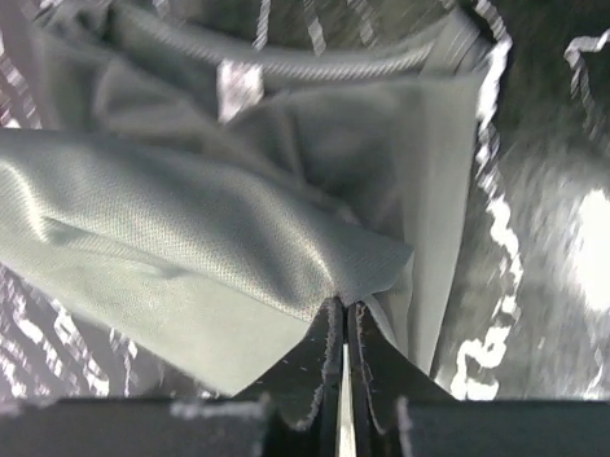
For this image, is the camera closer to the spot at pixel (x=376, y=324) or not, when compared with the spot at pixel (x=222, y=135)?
Yes

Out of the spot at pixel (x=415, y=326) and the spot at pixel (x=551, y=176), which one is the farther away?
The spot at pixel (x=415, y=326)

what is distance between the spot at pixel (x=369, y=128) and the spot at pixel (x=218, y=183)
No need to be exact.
7 centimetres

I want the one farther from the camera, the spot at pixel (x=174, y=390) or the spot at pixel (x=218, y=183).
The spot at pixel (x=174, y=390)

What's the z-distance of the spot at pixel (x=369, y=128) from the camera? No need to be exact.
22 centimetres

